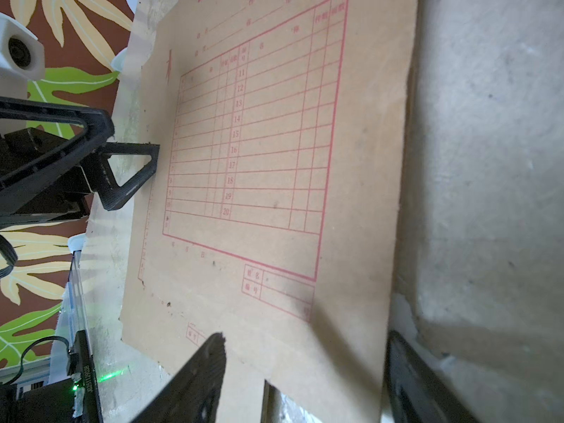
Input: Say which is more distant from the camera: pixel <38, 247> or pixel <546, 398>. Return JSON.
Output: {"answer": "pixel <38, 247>"}
Input: Roughly how far is pixel <546, 398> from pixel <561, 203> in the actual scene? (Unit: millimeters) Return JSON.
Output: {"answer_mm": 53}
Input: Determine whether pixel <242, 181> is positioned farther from the camera than pixel <393, 308>. Return JSON.
Output: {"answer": true}
Input: Estimate depth: pixel <319, 288>. (Unit: millimeters) Return JSON.
Output: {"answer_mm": 112}
